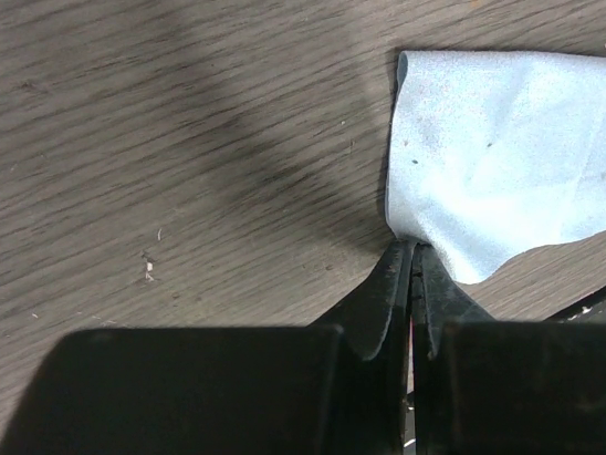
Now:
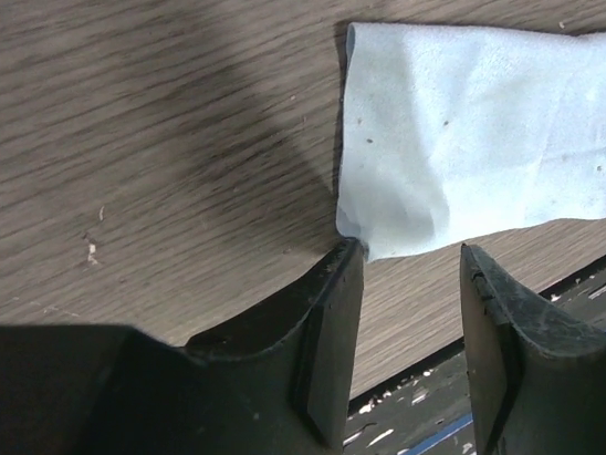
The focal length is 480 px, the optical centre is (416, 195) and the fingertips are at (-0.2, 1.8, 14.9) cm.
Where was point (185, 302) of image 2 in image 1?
[232, 316]
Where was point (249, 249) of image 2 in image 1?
[294, 266]
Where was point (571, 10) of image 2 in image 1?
out of view
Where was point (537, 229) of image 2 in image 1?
[572, 244]
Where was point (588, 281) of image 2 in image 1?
out of view
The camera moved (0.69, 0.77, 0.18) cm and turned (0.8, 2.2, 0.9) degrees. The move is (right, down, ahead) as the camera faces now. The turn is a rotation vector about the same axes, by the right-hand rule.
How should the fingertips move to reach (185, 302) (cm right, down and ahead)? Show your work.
Same point in image 1: (232, 316)
Lens distortion: small
Without the rotation = (232, 316) rotated by (-0.8, -2.2, -0.9) degrees = (212, 328)
Shift in x = 212 - 185 = 27 px
Pixels from centre = 212 - 416 = -204 px
Depth = (focal length * move right - pixels from centre * move ahead) / shift = (480 * 0.69 - (-204) * 0.18) / 27 = (331.2 - (-36.72)) / 27 = 367.92 / 27 = 13.6 cm
Right of the camera = (x - centre x) * depth / focal length = (185 - 416) * 13.6 / 480 = -6.5 cm
Down from the camera = (y - centre y) * depth / focal length = (302 - 195) * 13.6 / 480 = 3.0 cm
Offset = (right, down, depth) - fingertips = (-6.5, 3.0, 13.6) - (-0.2, 1.8, 14.9) = (-6.3, 1.2, -1.3) cm
Would closing now pinch that exact spot? no
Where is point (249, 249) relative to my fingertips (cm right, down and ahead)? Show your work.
Same point in image 1: (294, 266)
Lens distortion: small
Without the rotation = (294, 266) rotated by (-0.8, -2.2, -0.9) degrees = (275, 276)
Shift in y = 276 - 249 = 27 px
Pixels from centre = 276 - 195 = 81 px
Depth = (focal length * move down - pixels from centre * move ahead) / shift = (480 * 0.77 - 81 * 0.18) / 27 = (369.6 - 14.58) / 27 = 355.02 / 27 = 13.1 cm
Right of the camera = (x - centre x) * depth / focal length = (249 - 416) * 13.1 / 480 = -4.6 cm
Down from the camera = (y - centre y) * depth / focal length = (249 - 195) * 13.1 / 480 = 1.5 cm
Offset = (right, down, depth) - fingertips = (-4.6, 1.5, 13.1) - (-0.2, 1.8, 14.9) = (-4.4, -0.3, -1.8) cm
Would closing now pinch that exact spot? maybe
